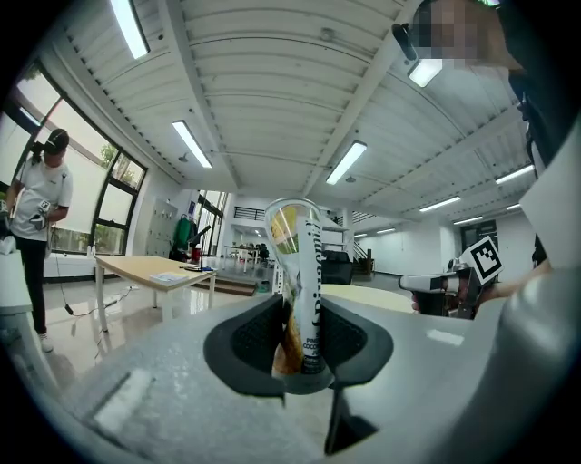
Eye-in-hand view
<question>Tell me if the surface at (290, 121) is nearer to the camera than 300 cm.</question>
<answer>yep</answer>
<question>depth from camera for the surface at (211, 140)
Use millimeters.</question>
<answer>It's 1773 mm away.</answer>
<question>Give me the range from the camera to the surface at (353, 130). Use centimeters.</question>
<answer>164.5 cm, roughly.</answer>
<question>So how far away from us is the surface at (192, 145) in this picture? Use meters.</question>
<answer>About 1.642 m.</answer>
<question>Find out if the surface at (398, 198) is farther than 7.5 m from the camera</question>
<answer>nope</answer>
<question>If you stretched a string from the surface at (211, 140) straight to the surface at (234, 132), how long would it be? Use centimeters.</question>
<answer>About 39.8 cm.</answer>
